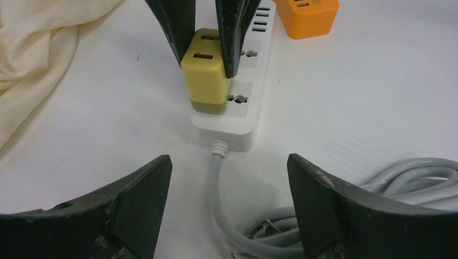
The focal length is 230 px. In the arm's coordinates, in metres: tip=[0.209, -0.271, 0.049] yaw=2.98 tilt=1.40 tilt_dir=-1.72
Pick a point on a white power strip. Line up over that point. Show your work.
White power strip: pixel (229, 127)
Spot straight below the gripper: (233, 179)
Offset right in the image ≈ -0.001 m
Offset up in the image ≈ 0.030 m
Image right, in the arm's axes = (cos(yaw), sin(yaw)) = (cos(2.98), sin(2.98)) = (-0.987, 0.161)
Image up, in the arm's axes = (-sin(yaw), cos(yaw)) = (-0.161, -0.987)
Move = offset right × image right + offset up × image up = -0.001 × (-0.987, 0.161) + 0.030 × (-0.161, -0.987) = (-0.004, -0.030) m
Target = tip + move = (0.209, -0.271) + (-0.004, -0.030) = (0.205, -0.301) m
Distance to move = √((-0.004)² + (-0.030)²) = 0.030 m
Lined up already (within 0.02 m)? 0.030 ≥ 0.02, so no
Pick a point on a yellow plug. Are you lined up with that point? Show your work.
Yellow plug: pixel (209, 83)
Spot straight below the gripper: (233, 179)
Offset right in the image ≈ -0.011 m
Offset up in the image ≈ 0.041 m
Image right, in the arm's axes = (cos(yaw), sin(yaw)) = (cos(2.98), sin(2.98)) = (-0.987, 0.161)
Image up, in the arm's axes = (-sin(yaw), cos(yaw)) = (-0.161, -0.987)
Move = offset right × image right + offset up × image up = -0.011 × (-0.987, 0.161) + 0.041 × (-0.161, -0.987) = (0.004, -0.042) m
Target = tip + move = (0.209, -0.271) + (0.004, -0.042) = (0.213, -0.313) m
Distance to move = √(0.004² + (-0.042)²) = 0.042 m
Lined up (within 0.02 m)? 0.042 ≥ 0.02, so no
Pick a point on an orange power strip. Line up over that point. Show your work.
Orange power strip: pixel (307, 15)
Spot straight below the gripper: (233, 179)
Offset right in the image ≈ 0.076 m
Offset up in the image ≈ 0.154 m
Image right, in the arm's axes = (cos(yaw), sin(yaw)) = (cos(2.98), sin(2.98)) = (-0.987, 0.161)
Image up, in the arm's axes = (-sin(yaw), cos(yaw)) = (-0.161, -0.987)
Move = offset right × image right + offset up × image up = 0.076 × (-0.987, 0.161) + 0.154 × (-0.161, -0.987) = (-0.100, -0.140) m
Target = tip + move = (0.209, -0.271) + (-0.100, -0.140) = (0.109, -0.411) m
Distance to move = √((-0.100)² + (-0.140)²) = 0.172 m
Lined up already (within 0.02 m)? 0.172 ≥ 0.02, so no
